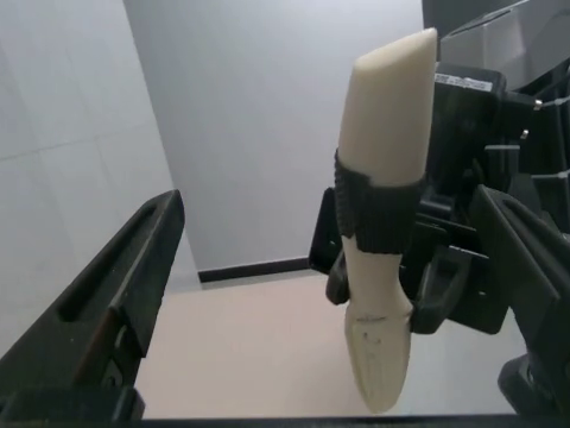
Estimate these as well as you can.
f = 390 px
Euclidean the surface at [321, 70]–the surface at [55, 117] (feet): 3
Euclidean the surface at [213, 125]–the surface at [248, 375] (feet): 4
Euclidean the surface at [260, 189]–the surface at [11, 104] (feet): 3
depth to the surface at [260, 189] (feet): 5
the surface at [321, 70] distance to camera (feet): 5
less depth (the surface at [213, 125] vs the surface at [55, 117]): surface at [55, 117]
